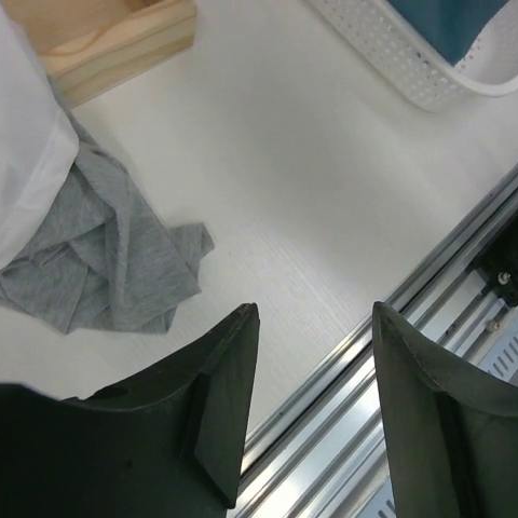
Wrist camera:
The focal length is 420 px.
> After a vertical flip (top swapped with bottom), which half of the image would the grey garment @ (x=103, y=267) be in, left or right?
Left
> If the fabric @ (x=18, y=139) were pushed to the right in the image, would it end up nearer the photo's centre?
Yes
